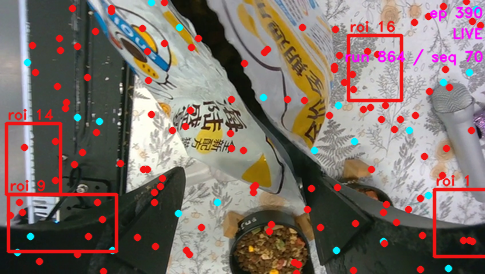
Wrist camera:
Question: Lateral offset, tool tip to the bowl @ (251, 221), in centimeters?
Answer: To be in line with the bowl @ (251, 221), the fingertips should slide 1 cm to the right.

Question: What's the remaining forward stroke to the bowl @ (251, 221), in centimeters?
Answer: The fingertips would draw even with the bowl @ (251, 221) after a forward move of 6 cm.

